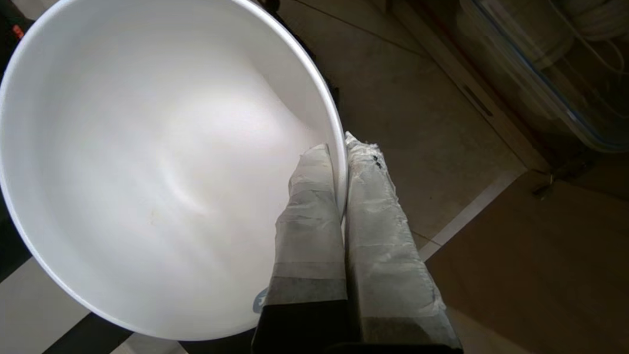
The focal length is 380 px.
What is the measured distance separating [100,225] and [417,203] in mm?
734

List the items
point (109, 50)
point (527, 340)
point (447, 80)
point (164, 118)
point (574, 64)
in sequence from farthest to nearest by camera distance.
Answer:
point (447, 80)
point (574, 64)
point (527, 340)
point (164, 118)
point (109, 50)

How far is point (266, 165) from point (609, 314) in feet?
1.164

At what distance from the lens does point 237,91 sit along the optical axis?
15.3 cm

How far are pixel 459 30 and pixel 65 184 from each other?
25.02 inches

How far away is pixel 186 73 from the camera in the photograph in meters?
0.149

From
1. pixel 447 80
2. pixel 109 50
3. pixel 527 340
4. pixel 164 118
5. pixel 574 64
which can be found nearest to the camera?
pixel 109 50

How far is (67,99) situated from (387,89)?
721 mm

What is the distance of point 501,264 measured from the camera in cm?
53.9

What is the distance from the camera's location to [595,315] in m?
0.346

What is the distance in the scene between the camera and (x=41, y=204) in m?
0.135

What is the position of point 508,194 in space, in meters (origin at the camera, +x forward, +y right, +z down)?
(0.706, 0.360, 0.032)

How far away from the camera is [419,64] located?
78.0 cm

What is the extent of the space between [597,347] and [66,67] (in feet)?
1.372

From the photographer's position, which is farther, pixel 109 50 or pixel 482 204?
pixel 482 204

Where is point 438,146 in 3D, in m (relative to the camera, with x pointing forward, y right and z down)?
(0.795, 0.260, -0.065)

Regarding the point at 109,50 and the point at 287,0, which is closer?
the point at 109,50

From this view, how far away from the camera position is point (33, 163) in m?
0.133

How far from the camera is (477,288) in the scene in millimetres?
545

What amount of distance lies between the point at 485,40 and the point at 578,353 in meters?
0.377

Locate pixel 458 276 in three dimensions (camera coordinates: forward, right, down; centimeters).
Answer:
(62.0, 23.5, 16.2)

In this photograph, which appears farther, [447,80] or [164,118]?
[447,80]

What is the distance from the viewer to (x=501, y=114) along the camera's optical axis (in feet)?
2.182
